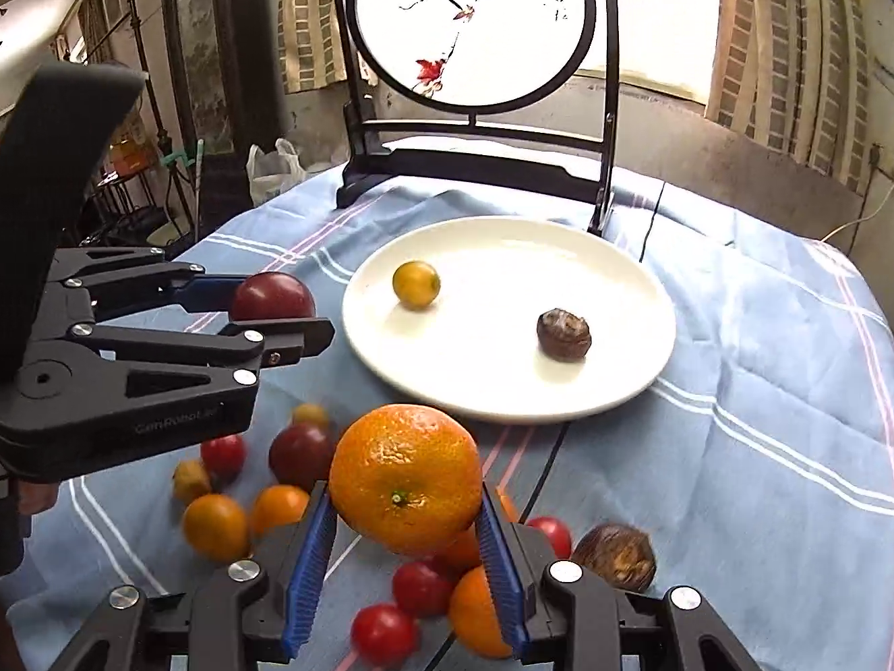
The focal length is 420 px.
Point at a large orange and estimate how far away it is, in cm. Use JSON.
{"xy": [405, 475], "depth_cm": 10.1}
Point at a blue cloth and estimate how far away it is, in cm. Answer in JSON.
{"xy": [750, 481], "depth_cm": 19.8}
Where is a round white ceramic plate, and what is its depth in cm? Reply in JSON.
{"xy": [469, 356], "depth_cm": 29.4}
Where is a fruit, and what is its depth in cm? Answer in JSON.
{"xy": [383, 632], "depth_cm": 15.6}
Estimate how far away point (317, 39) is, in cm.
88.9
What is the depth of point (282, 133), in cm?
142.2
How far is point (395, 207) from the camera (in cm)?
49.7
